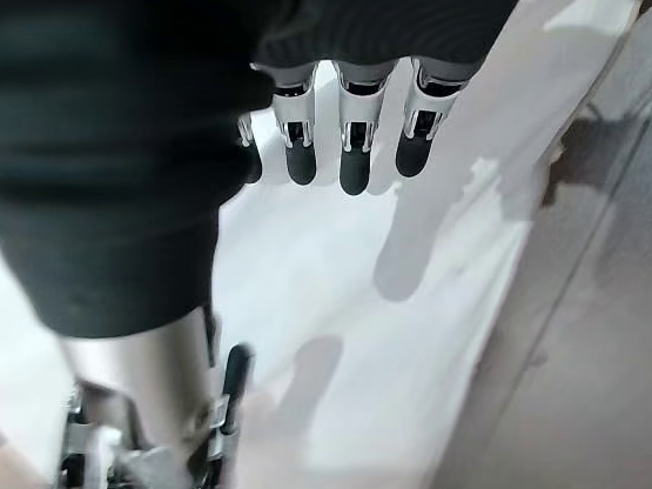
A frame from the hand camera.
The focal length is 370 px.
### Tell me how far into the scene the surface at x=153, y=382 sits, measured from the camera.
7.3 centimetres.

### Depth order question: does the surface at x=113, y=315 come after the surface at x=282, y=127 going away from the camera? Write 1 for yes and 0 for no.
0

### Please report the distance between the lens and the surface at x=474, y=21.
7.7 centimetres.

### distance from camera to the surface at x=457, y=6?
7.2 centimetres.

